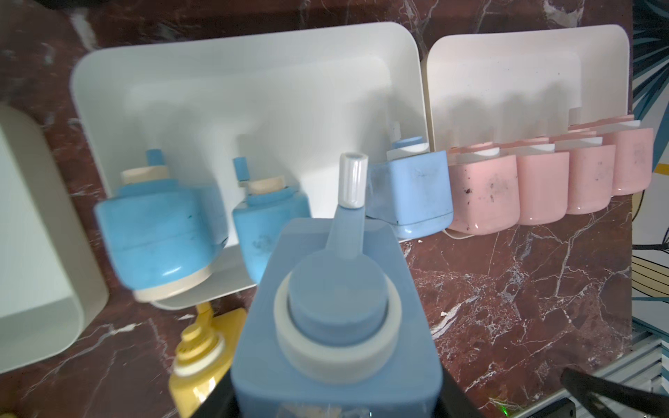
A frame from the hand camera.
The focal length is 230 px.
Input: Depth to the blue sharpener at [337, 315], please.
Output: About 56 millimeters from the camera.
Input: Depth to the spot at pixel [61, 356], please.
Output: About 213 millimeters from the camera.
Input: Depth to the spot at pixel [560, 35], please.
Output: About 255 millimeters from the camera.
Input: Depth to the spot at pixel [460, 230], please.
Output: About 227 millimeters from the camera.
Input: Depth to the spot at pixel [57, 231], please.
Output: About 176 millimeters from the camera.
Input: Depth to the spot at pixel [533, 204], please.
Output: About 218 millimeters from the camera.
